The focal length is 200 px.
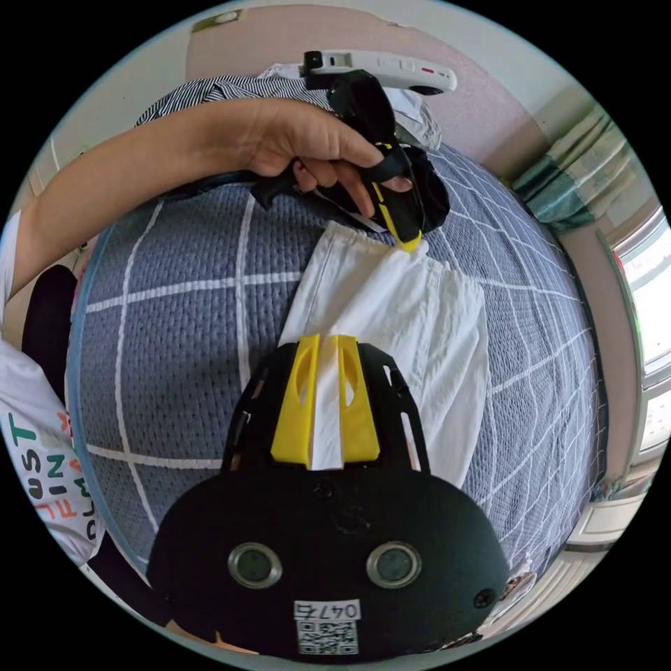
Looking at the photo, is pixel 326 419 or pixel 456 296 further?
pixel 456 296

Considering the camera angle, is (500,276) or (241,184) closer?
(241,184)

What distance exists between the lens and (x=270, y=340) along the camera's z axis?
0.208 m

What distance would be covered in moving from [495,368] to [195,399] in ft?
1.482

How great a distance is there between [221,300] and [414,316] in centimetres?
25.0

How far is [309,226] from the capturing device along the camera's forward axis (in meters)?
0.259

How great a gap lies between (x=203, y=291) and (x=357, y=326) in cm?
19.3

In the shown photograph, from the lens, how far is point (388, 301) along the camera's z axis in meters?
0.254

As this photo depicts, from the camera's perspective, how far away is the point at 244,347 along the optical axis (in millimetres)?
200

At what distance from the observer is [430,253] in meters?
0.307

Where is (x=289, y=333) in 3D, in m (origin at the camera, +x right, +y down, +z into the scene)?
(-0.054, -0.008, 0.213)

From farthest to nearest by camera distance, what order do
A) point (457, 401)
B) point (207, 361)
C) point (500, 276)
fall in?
point (500, 276), point (457, 401), point (207, 361)

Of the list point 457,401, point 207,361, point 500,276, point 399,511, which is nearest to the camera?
point 399,511

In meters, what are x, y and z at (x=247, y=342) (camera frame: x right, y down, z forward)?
(-0.099, 0.002, 0.202)

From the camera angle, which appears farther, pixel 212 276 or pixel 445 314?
pixel 445 314

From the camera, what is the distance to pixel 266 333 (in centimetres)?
20.9

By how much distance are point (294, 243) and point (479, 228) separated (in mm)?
506

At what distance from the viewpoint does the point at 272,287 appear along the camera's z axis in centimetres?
22.4

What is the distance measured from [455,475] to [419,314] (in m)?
0.247

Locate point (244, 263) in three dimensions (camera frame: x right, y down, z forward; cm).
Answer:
(-11.8, -9.7, 22.1)

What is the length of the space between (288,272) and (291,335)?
8.3 cm

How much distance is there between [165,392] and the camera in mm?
164

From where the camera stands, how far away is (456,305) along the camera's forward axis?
29.2cm
